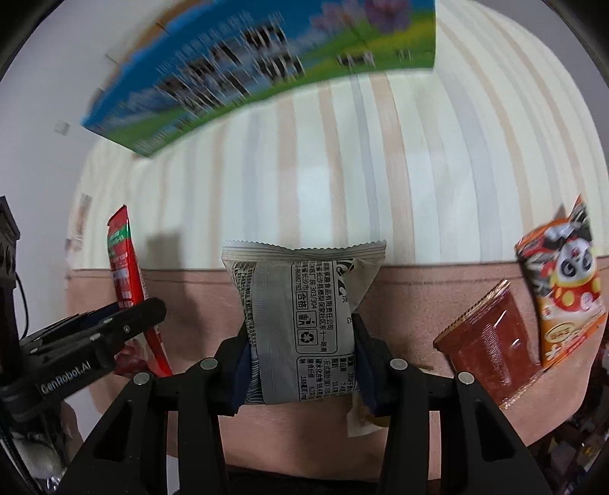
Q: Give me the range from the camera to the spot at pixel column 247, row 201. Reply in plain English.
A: Approximately 20.4 cm.
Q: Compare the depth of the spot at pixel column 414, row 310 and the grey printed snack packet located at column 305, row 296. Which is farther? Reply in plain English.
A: It would be the spot at pixel column 414, row 310.
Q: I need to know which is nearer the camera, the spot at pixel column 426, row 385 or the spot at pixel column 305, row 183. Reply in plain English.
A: I'd say the spot at pixel column 426, row 385.
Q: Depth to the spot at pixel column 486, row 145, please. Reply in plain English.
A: Looks like 13.6 cm.
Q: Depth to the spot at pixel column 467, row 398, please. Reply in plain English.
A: The spot at pixel column 467, row 398 sits about 5.1 cm away.
